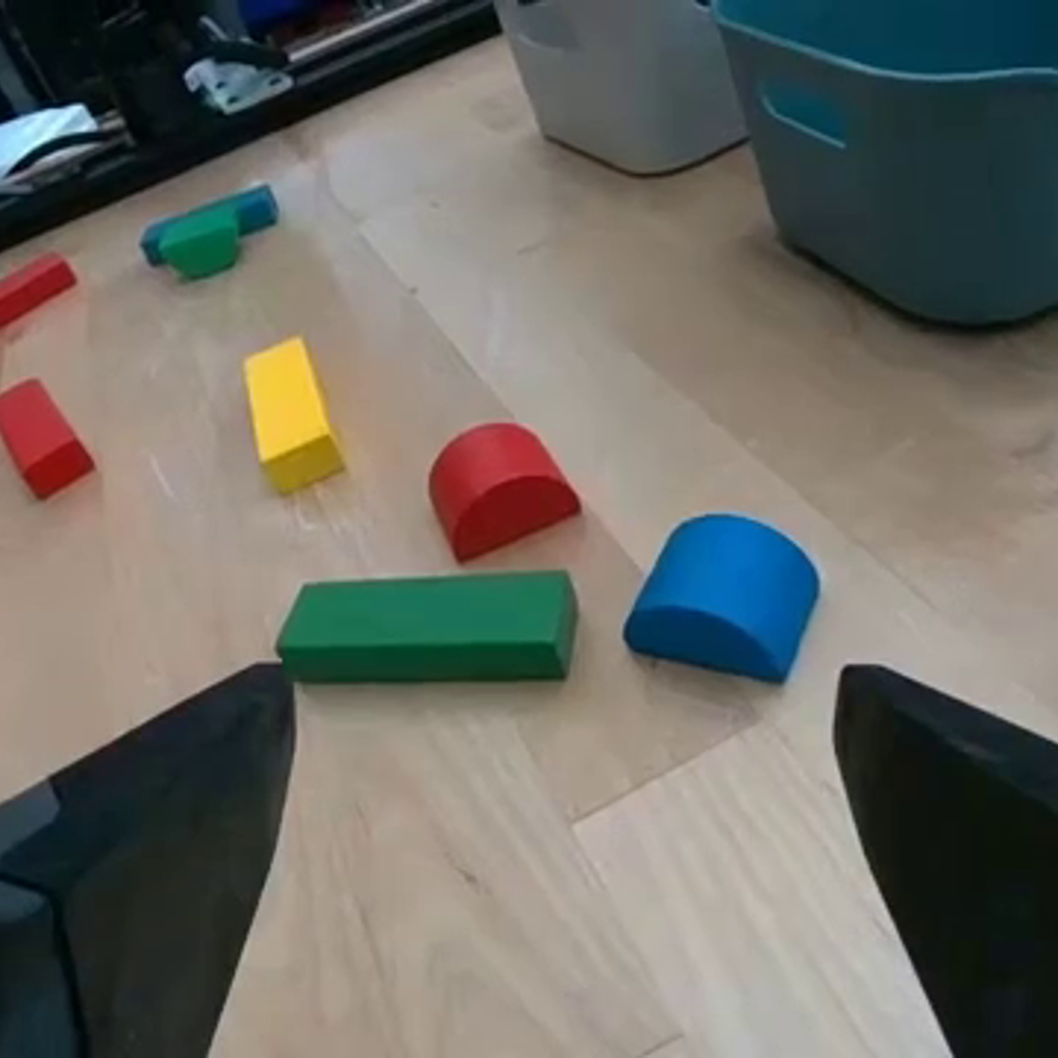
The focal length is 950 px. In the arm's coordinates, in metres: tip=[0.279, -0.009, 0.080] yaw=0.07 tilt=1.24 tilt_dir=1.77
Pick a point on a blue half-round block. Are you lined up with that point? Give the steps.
Blue half-round block: at (724, 598)
Going straight down, the gripper lands at: (711, 1003)
Error right in the image ≈ 0.020 m
Error up in the image ≈ 0.074 m
Image right, in the arm's axes = (cos(yaw), sin(yaw)) = (cos(0.07), sin(0.07)) = (0.998, 0.070)
Image up, in the arm's axes = (-sin(yaw), cos(yaw)) = (-0.070, 0.998)
Move = error right · image right + error up · image up = 0.020 · (0.998, 0.070) + 0.074 · (-0.070, 0.998) = (0.015, 0.075) m
Target = tip + move = (0.279, -0.009) + (0.015, 0.075) = (0.294, 0.066) m
Distance to move = √(0.015² + 0.075²) = 0.076 m
Lined up (within 0.02 m)? 0.076 ≥ 0.02, so no
